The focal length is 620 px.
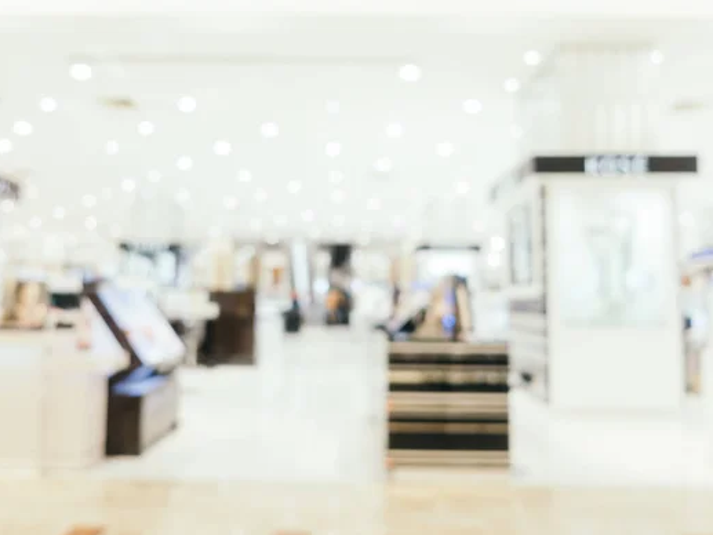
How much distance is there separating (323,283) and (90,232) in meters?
8.97

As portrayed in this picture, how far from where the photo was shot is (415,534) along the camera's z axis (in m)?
2.59

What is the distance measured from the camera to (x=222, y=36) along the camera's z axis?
580 cm

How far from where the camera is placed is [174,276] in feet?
77.8

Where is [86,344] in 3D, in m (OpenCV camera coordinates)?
(-1.63, 0.46, 3.67)

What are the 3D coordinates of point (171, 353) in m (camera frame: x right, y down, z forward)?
(-1.28, 0.60, 4.23)

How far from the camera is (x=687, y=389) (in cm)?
689

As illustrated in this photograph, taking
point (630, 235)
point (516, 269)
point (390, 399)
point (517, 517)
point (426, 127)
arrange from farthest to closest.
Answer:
point (426, 127) → point (516, 269) → point (630, 235) → point (390, 399) → point (517, 517)

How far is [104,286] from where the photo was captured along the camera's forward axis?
390 centimetres

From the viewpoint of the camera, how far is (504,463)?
11.2 feet

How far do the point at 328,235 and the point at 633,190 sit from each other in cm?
1727

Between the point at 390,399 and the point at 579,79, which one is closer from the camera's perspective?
the point at 390,399

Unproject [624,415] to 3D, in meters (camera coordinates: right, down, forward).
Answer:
(2.46, 1.37, 5.80)

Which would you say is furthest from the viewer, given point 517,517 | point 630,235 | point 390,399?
point 630,235

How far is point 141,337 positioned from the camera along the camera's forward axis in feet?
12.9

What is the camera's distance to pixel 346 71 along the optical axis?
22.8 feet

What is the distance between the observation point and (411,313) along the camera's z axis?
13.3ft

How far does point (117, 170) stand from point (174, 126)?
3.80 m

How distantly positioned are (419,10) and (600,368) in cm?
375

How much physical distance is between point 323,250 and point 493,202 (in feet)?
57.0

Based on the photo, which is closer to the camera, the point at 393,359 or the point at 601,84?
the point at 393,359

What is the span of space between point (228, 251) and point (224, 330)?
4.36 m

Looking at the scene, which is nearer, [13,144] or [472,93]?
[472,93]
